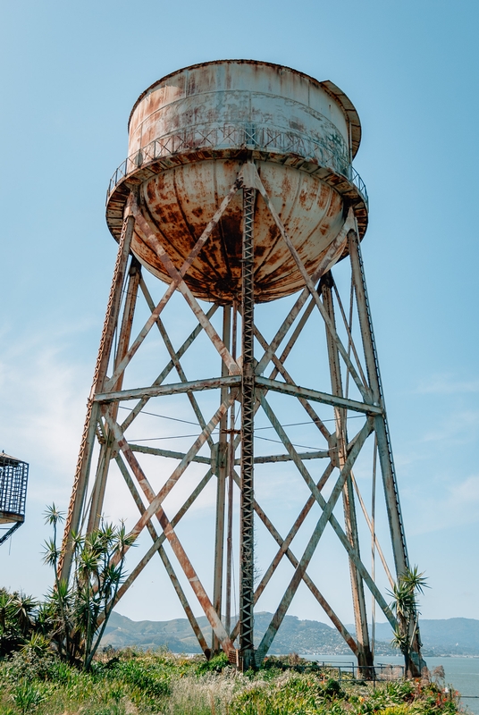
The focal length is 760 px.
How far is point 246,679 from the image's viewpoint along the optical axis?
48.1 ft

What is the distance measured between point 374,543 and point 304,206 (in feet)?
29.5

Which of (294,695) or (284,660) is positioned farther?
(284,660)

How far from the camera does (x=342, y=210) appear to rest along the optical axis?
2106 centimetres

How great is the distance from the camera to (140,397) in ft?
59.8

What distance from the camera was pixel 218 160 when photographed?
19281 millimetres

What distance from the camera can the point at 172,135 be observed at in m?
19.9

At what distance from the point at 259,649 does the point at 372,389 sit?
7208 mm

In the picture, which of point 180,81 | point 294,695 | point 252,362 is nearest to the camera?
point 294,695

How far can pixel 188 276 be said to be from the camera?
22.0 m

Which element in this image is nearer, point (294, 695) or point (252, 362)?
point (294, 695)

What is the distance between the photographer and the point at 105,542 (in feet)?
55.5

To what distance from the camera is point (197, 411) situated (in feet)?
75.0

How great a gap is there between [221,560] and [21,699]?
10288 mm

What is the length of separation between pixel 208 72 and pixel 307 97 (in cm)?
277

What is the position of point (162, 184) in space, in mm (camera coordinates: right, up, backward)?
(-2031, 4543, -19844)

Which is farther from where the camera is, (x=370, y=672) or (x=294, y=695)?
(x=370, y=672)

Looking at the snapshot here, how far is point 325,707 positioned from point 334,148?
1403 centimetres

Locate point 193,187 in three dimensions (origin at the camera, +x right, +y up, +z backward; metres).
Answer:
(-1.18, 4.38, -19.42)

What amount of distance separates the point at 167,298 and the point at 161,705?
31.6 feet

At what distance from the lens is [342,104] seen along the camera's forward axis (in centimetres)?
2217

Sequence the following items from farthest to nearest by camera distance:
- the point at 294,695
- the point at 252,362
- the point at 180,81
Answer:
1. the point at 180,81
2. the point at 252,362
3. the point at 294,695

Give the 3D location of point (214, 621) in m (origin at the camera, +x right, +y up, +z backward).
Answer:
(-0.53, -5.68, -16.23)
